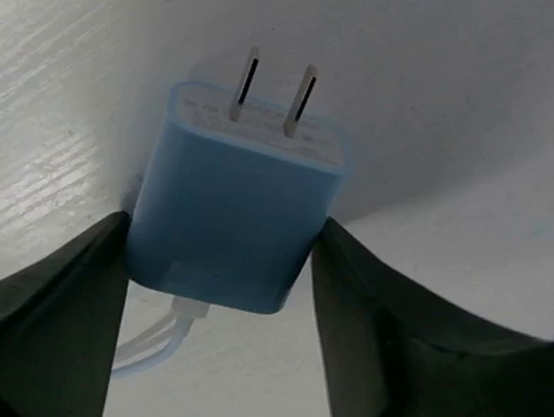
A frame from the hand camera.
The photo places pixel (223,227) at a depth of 12.6 cm.
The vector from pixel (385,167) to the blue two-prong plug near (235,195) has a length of 4.7 cm.
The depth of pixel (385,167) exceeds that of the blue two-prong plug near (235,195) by 2.7 cm.
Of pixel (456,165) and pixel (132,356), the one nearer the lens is pixel (456,165).
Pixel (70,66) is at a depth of 12.6 cm.
